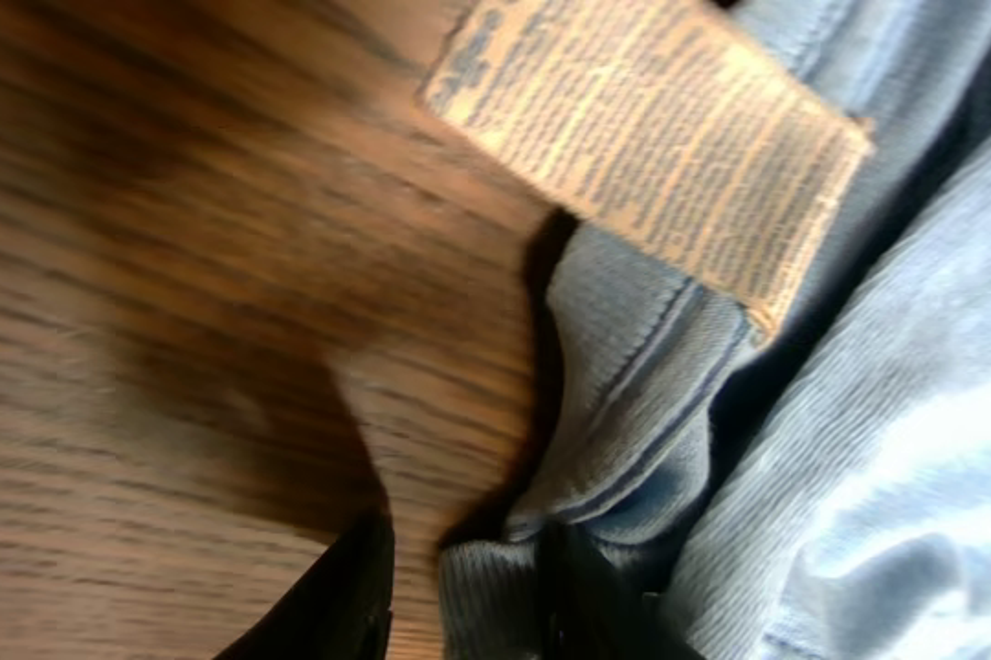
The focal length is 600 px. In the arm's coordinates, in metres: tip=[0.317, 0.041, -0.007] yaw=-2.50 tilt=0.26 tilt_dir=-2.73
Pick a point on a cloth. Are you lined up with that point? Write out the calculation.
Cloth: pixel (865, 550)
Where the gripper would land: (456, 518)
Offset right in the image ≈ 0.091 m
Offset up in the image ≈ -0.030 m
Image right, in the arm's axes = (cos(yaw), sin(yaw)) = (cos(-2.50), sin(-2.50)) = (-0.801, -0.598)
Image up, in the arm's axes = (-sin(yaw), cos(yaw)) = (0.598, -0.801)
Move = offset right × image right + offset up × image up = 0.091 × (-0.801, -0.598) + (-0.030) × (0.598, -0.801) = (-0.091, -0.030) m
Goal = tip + move = (0.317, 0.041) + (-0.091, -0.030) = (0.226, 0.011) m
Length of the move = √((-0.091)² + (-0.030)²) = 0.096 m
Lined up (within 0.02 m)? 0.096 ≥ 0.02, so no
